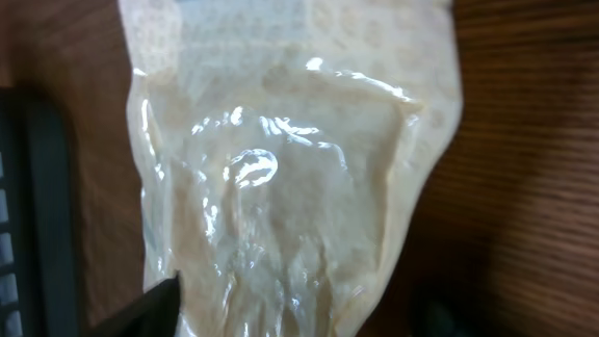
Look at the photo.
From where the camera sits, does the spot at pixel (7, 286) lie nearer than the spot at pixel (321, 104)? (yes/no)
no
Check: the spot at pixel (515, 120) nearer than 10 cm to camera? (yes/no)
yes
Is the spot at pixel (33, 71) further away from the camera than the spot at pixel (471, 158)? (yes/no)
yes
